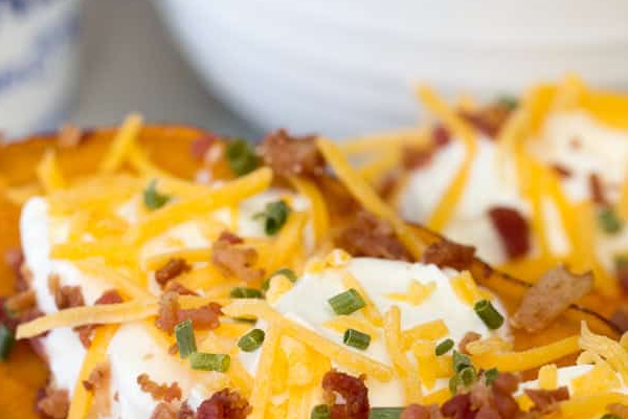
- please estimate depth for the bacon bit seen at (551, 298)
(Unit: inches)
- 13.3in
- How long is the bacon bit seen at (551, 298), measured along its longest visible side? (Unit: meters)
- 0.014m
